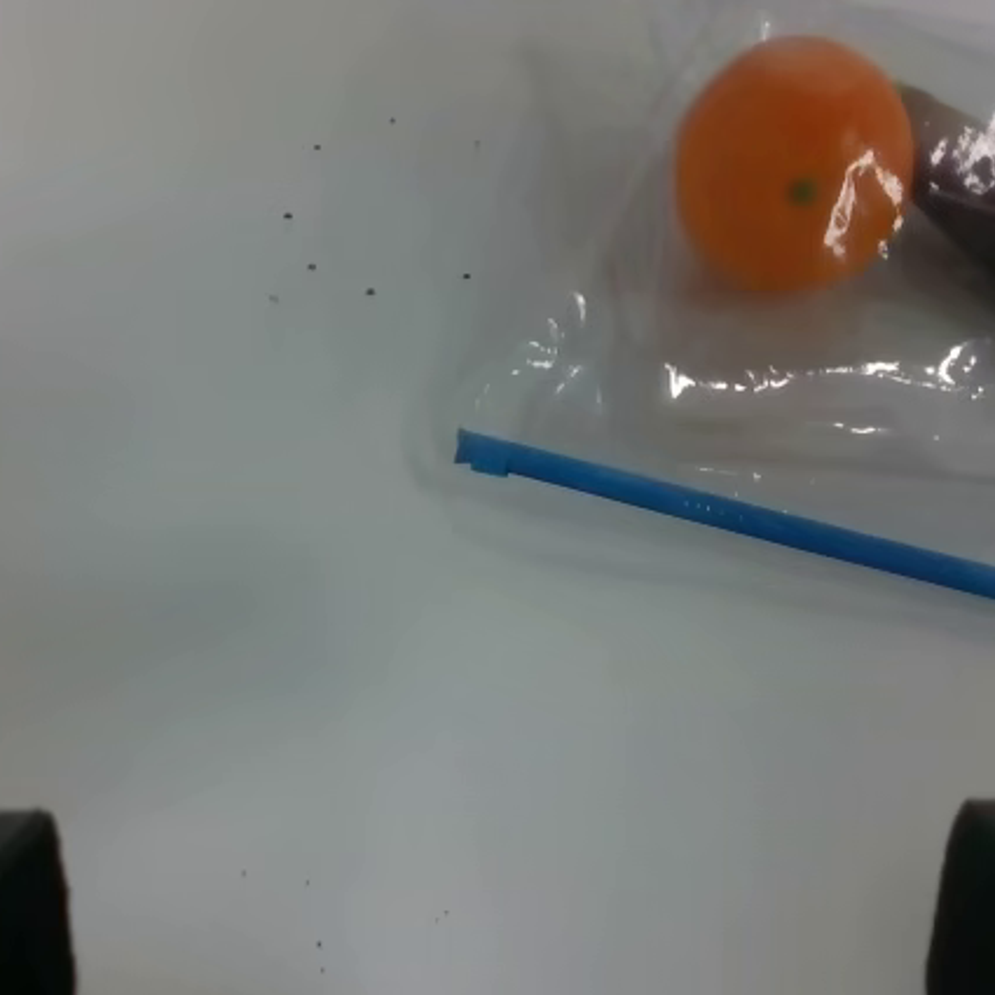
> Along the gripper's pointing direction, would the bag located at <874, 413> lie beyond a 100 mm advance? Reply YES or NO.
YES.
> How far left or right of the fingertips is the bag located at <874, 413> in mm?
Right 124 mm.
